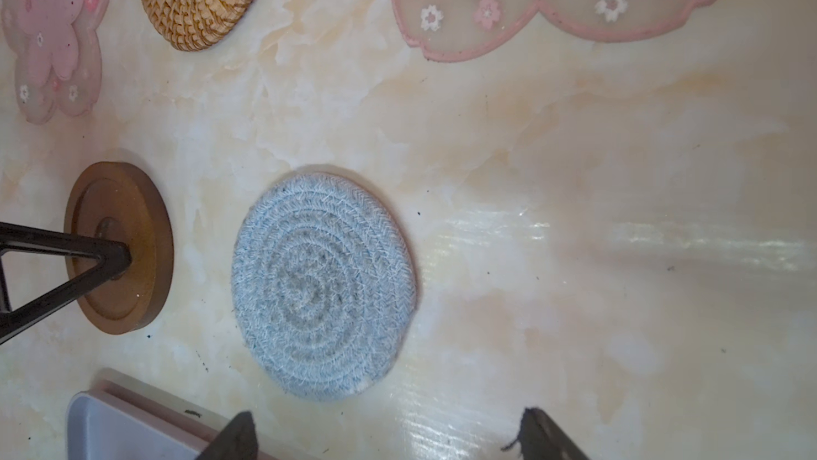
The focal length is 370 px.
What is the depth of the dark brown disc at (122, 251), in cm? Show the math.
True size ≈ 10.5 cm
Edges: (106, 162), (136, 329)
Size in the image = √((136 − 106)² + (329 − 162)²) = 170 px
Depth = focal length × true size ÷ size in the image = 370 × 10.5 ÷ 170 = 22.9 cm
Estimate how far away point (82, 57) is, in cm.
26.6
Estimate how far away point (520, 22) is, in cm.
13.9
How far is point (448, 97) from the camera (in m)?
0.154
